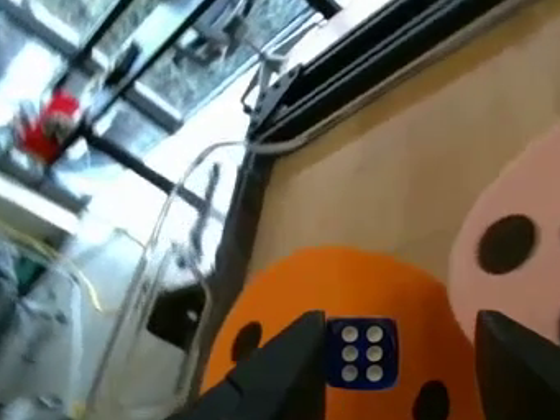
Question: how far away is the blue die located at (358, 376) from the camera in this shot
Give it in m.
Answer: Somewhere near 0.099 metres.

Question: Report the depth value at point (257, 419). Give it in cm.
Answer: About 6.3 centimetres.

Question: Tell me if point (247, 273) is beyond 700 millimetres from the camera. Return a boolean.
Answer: false

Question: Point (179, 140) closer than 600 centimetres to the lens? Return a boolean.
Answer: true

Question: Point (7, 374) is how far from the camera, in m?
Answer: 3.566 metres, roughly.

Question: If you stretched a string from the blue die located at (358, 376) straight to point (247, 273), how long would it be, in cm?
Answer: Looks like 30.0 centimetres.

